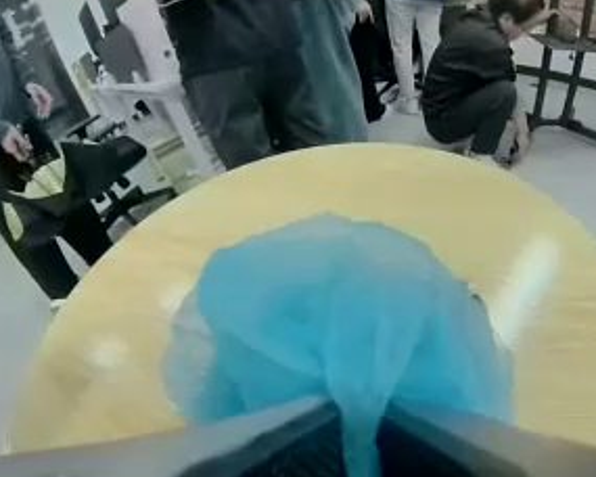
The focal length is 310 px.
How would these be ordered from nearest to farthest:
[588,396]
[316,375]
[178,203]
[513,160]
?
[316,375] → [588,396] → [178,203] → [513,160]

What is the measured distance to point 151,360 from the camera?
10.59 inches

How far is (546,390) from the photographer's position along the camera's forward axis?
0.15 meters

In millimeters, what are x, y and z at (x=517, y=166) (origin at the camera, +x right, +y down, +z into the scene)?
(1128, -386, 1376)

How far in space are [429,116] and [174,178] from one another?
1.71 metres

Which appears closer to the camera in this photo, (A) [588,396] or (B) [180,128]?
(A) [588,396]

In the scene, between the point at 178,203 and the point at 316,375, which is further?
the point at 178,203

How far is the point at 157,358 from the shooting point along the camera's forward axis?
0.883ft

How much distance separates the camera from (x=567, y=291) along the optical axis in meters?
0.19

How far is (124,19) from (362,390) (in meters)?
1.47

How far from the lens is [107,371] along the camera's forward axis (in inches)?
10.82

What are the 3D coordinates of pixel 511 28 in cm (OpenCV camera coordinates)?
(85.7, -90.2, 99.2)

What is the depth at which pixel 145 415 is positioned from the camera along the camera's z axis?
23.1 centimetres

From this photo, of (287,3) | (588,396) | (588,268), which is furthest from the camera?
(287,3)

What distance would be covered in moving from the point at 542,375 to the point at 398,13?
2.08m

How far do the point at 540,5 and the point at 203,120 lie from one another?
1382 millimetres

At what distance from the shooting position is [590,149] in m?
1.31

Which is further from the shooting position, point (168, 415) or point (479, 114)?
point (479, 114)

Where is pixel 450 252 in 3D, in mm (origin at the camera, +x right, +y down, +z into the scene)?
(133, 12, 255)

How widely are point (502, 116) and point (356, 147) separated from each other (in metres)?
1.18

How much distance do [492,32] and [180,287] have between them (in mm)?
1469

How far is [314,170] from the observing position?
1.361ft

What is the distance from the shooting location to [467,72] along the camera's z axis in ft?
3.77
